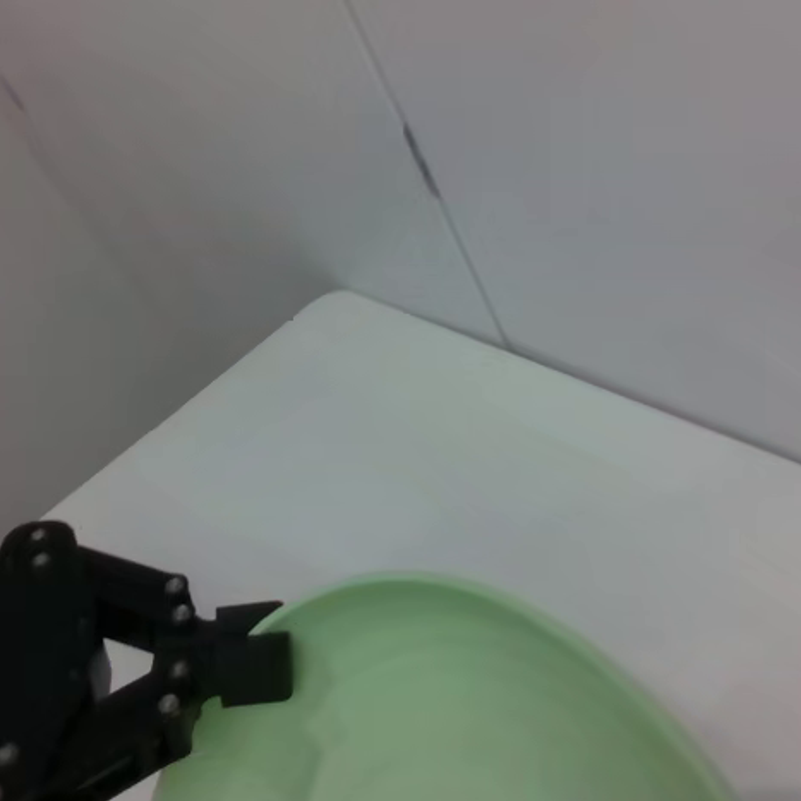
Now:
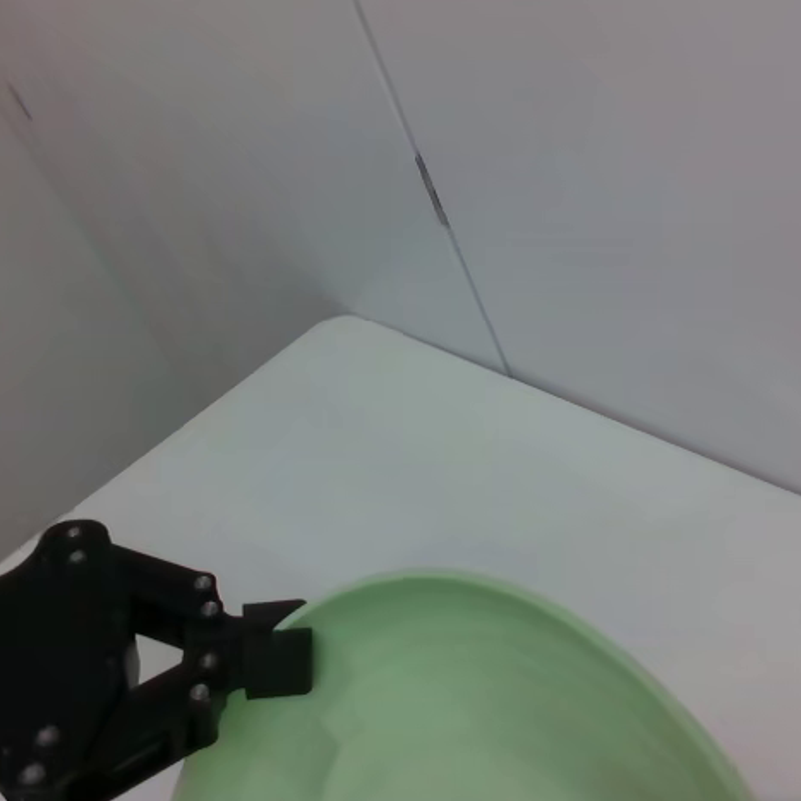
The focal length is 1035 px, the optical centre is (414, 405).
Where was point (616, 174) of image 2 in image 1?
[608, 140]
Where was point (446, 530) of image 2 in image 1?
[445, 510]
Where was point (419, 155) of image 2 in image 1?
[407, 125]
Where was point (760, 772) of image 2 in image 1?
[768, 752]
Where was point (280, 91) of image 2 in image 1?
[264, 63]
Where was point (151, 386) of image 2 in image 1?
[151, 366]
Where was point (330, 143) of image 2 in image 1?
[316, 115]
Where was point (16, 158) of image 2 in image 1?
[5, 139]
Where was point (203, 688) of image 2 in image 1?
[172, 699]
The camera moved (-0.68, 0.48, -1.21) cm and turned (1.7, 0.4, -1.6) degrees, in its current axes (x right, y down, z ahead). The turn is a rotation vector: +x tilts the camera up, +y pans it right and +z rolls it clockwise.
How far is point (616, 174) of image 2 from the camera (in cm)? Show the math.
Match in image 1: (608, 140)
Lens distortion: small
Without the rotation = (608, 140) rotated by (-1.7, -0.4, 1.6) degrees = (606, 178)
Shift in x = 606 - 616 = -10 px
Pixels from centre = 606 - 414 = 192 px
Depth = (focal length * move right - pixels from centre * move ahead) / shift = (1035 * (-0.68) - 192 * (-1.21)) / (-10) = (-703.8 - (-232.32)) / (-10) = -471.48 / (-10) = 47.1 cm
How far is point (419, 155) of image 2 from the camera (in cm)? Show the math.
Match in image 1: (407, 125)
Lens distortion: small
Without the rotation = (407, 125) rotated by (-1.7, -0.4, 1.6) degrees = (407, 158)
Shift in x = 407 - 419 = -12 px
Pixels from centre = 407 - 414 = -7 px
Depth = (focal length * move right - pixels from centre * move ahead) / shift = (1035 * (-0.68) - (-7) * (-1.21)) / (-12) = (-703.8 - 8.47) / (-12) = -712.27 / (-12) = 59.4 cm
